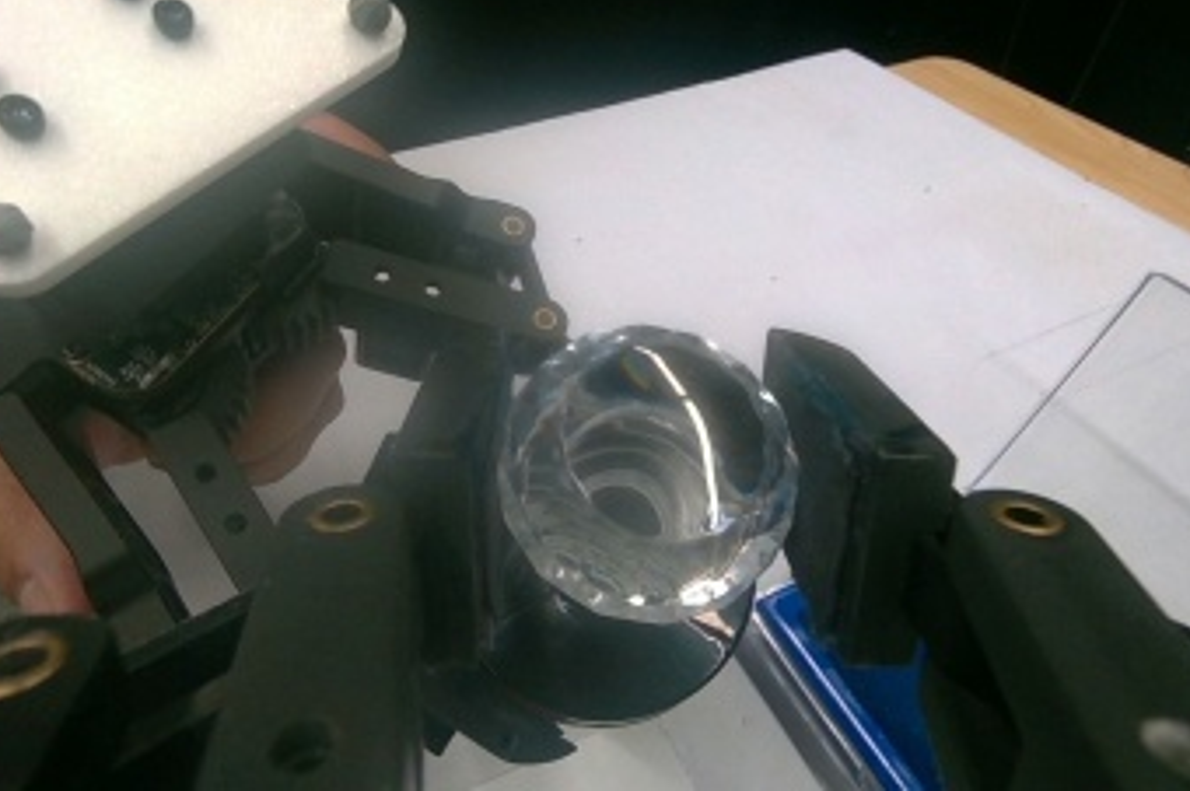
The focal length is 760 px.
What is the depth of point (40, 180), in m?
0.084
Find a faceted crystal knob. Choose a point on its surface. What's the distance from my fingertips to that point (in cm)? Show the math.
Where the fingertips would meet: at (636, 415), depth ≈ 11.2 cm
Faceted crystal knob: at (645, 453), depth ≈ 9.1 cm
Forward = object depth − fingertip depth = 9.1 − 11.2 = -2.1 cm
Right of the fingertips ≈ -0.1 cm
Down from the fingertips ≈ 0.3 cm
Distance = √(forward² + right² + down²) = √((-2.1)² + (-0.1)² + 0.3²) = 2.1 cm
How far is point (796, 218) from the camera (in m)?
0.383
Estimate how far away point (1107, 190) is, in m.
0.397
